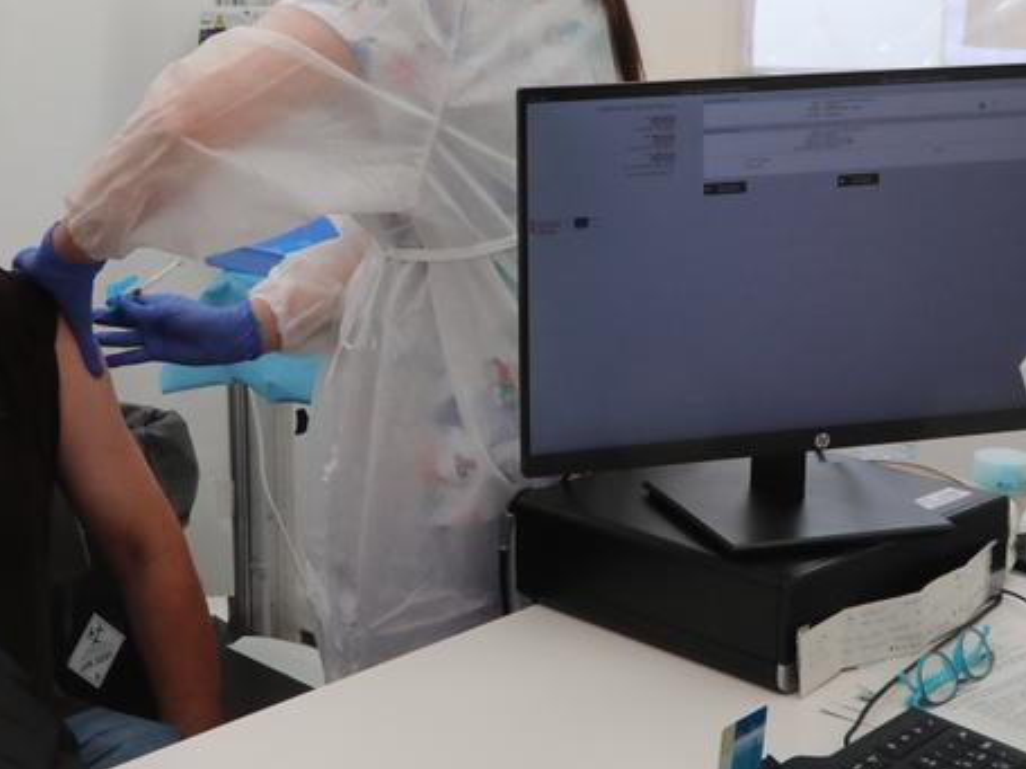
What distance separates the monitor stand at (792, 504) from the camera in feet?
5.2 ft
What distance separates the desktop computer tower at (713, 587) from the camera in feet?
4.9 ft
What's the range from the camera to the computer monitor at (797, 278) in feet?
5.0 ft
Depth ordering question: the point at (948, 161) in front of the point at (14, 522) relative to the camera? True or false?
true
